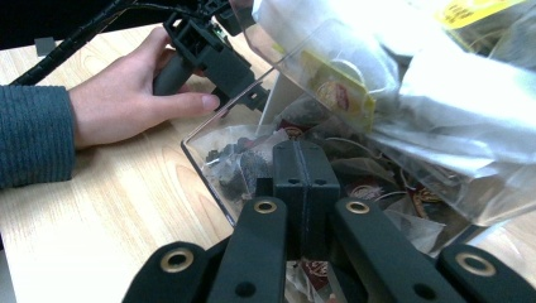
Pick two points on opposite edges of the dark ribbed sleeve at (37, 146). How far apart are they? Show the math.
Real size ≈ 7.3 cm
Edges: (37, 86), (37, 182)
Size in the image = 182 - 86 = 96 px
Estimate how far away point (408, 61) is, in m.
0.074
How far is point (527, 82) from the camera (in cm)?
6.3
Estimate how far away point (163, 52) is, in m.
0.263
